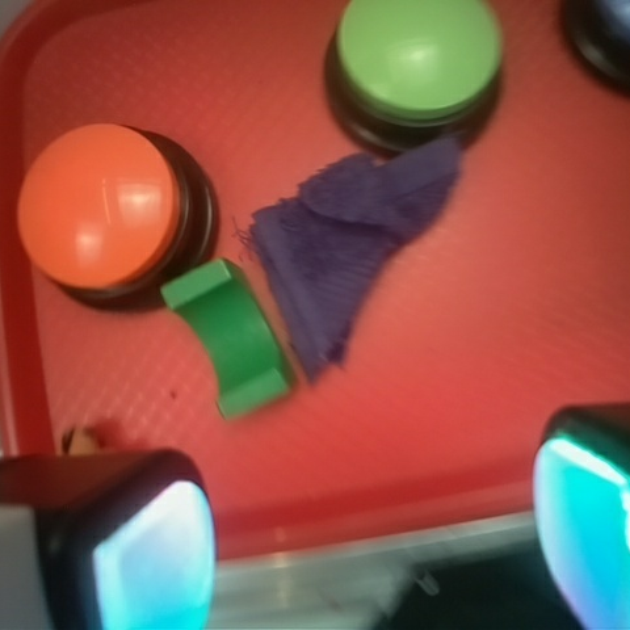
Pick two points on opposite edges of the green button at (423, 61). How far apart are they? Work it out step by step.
Actual span ≈ 6.9 cm
Edge pixels: (340, 61), (499, 61)
Span in the image = 499 − 340 = 159 px
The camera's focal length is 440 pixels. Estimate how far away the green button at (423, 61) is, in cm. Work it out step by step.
Depth = focal length × actual span ÷ span in the image = 440 × 6.9 ÷ 159 = 19.1 cm
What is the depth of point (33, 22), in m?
0.203
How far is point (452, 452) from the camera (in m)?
0.201
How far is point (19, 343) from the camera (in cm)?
18.8
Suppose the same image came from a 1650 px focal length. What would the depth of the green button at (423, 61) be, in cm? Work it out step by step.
Depth = focal length × actual span ÷ span in the image = 1650 × 6.9 ÷ 159 = 71.6 cm
